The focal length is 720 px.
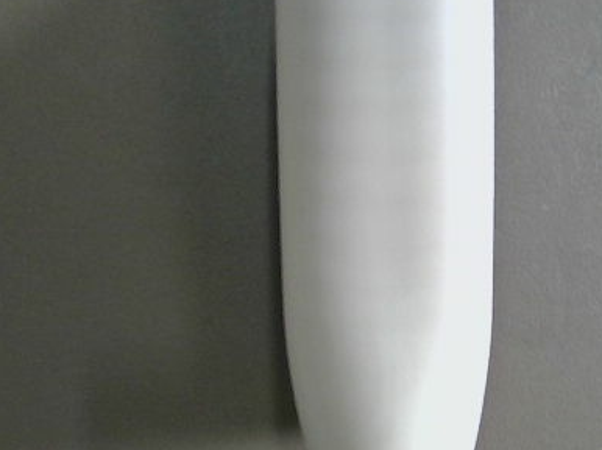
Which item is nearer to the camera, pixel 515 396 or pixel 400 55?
pixel 400 55

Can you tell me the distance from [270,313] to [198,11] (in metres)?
0.083

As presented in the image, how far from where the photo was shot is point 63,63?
19.8 centimetres

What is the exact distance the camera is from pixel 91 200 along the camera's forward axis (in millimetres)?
195

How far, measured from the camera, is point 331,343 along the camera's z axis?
12.4 cm

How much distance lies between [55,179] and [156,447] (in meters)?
0.077

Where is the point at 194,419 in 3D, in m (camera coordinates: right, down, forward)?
(-0.029, 0.052, 0.190)

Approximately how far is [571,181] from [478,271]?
74mm

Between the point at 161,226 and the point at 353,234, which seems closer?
the point at 353,234

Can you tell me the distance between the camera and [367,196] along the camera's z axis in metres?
0.125

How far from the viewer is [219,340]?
19.1cm

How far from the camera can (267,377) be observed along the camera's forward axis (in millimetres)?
190

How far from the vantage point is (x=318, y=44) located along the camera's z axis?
13.3 centimetres

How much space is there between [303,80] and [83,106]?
0.086 meters

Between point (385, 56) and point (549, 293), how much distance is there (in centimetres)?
9.1

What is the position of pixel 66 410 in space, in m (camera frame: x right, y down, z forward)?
(-0.063, 0.050, 0.192)

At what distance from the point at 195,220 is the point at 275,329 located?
1.42 inches

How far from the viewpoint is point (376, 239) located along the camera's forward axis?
0.124 meters

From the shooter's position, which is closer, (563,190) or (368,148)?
(368,148)

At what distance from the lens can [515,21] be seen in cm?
19.3

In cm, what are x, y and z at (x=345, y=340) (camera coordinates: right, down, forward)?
(0.8, 2.0, 12.2)
